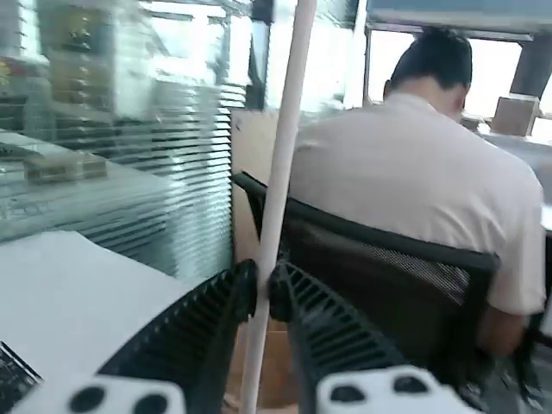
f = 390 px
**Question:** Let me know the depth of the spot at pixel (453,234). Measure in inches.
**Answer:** 25.3 in

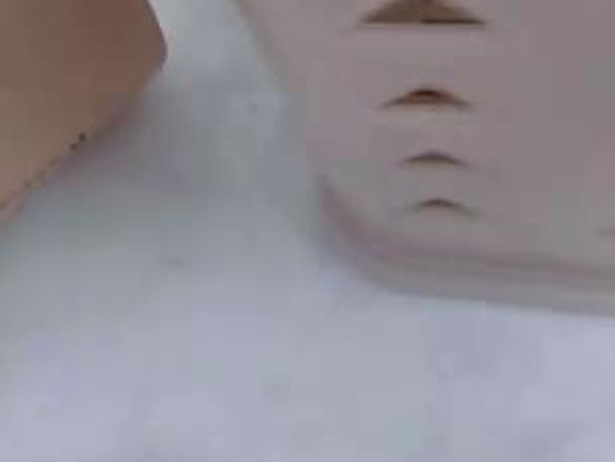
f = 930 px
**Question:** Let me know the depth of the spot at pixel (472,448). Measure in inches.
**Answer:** 6.9 in

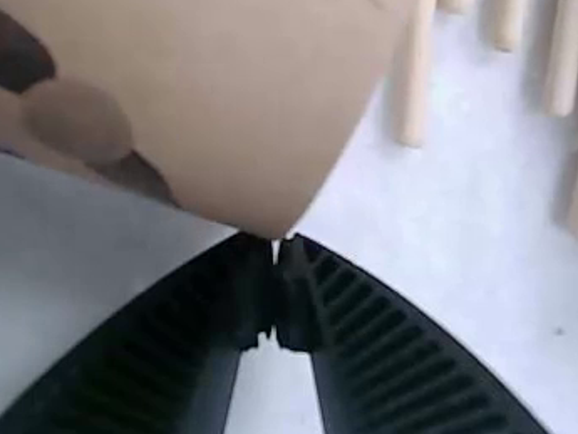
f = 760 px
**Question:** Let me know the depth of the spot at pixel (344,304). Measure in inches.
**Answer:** 4.4 in

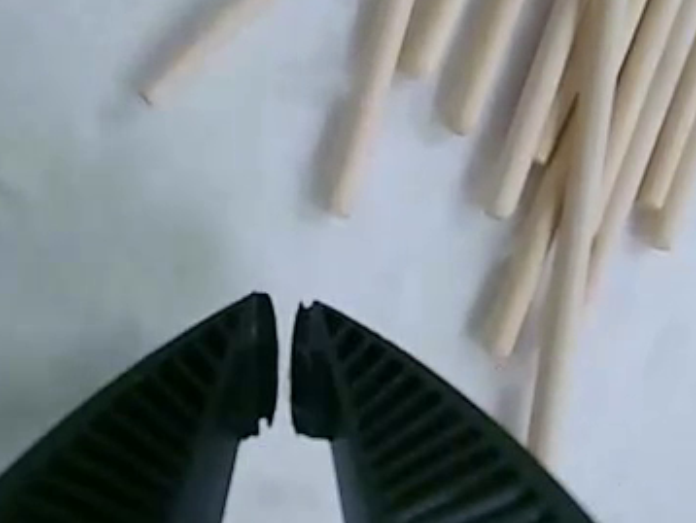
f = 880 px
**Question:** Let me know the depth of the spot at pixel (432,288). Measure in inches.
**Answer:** 6.5 in

